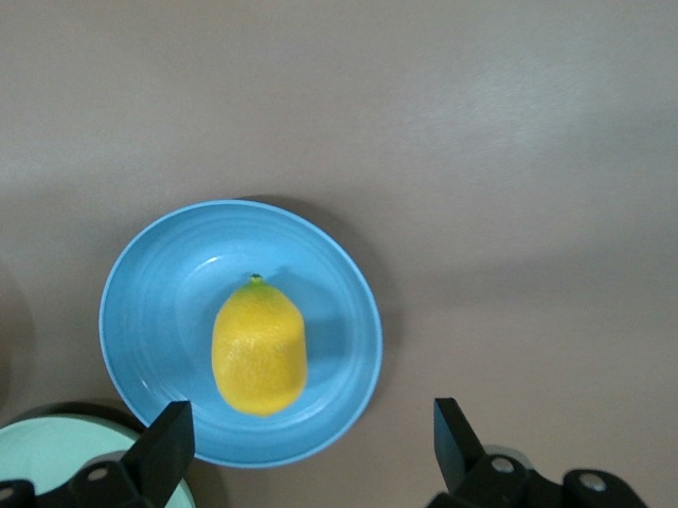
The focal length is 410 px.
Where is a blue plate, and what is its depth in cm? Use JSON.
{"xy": [149, 319], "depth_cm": 29.4}
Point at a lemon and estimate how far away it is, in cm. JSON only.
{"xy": [260, 347], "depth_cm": 24.1}
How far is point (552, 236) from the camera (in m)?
0.28
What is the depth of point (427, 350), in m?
0.30
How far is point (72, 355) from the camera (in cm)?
32.0
